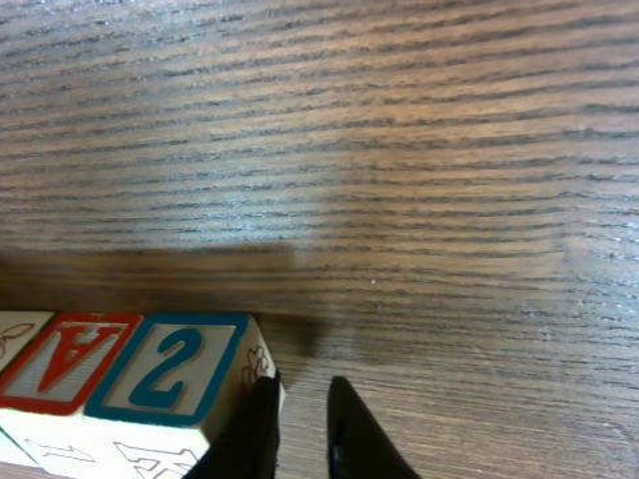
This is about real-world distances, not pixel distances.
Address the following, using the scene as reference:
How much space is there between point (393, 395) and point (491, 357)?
27 mm

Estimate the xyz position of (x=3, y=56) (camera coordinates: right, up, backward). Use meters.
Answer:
(-0.055, 0.032, -0.072)

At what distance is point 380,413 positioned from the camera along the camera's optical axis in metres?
0.111

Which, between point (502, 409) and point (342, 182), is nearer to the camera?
point (342, 182)

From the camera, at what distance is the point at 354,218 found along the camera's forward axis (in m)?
0.077

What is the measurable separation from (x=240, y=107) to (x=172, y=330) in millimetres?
55

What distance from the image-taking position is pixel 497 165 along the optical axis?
66 millimetres

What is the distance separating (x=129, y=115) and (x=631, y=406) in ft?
0.371

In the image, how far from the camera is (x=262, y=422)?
72 millimetres

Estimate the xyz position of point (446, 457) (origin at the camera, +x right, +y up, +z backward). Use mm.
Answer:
(34, -58, -116)

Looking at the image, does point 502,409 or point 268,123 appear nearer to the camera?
point 268,123

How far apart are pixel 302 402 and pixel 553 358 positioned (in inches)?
2.42

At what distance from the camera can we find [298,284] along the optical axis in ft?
0.293

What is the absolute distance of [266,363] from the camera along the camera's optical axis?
10.1 centimetres

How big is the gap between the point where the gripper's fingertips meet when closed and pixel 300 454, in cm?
5.0

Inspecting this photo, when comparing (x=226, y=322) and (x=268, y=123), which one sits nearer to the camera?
(x=268, y=123)

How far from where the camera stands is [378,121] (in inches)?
2.59

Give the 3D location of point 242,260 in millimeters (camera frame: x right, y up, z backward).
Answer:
(-16, -4, -89)

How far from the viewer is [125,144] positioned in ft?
0.254

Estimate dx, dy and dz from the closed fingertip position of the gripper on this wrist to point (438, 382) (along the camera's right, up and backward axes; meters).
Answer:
(0.031, 0.002, -0.004)

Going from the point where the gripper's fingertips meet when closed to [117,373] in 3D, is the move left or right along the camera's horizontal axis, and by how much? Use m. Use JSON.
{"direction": "left", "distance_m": 0.039}

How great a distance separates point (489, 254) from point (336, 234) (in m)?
0.027

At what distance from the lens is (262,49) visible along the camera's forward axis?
0.062 metres

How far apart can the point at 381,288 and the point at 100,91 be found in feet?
0.203

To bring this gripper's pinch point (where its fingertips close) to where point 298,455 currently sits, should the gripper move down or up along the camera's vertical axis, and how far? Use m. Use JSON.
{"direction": "down", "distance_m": 0.033}
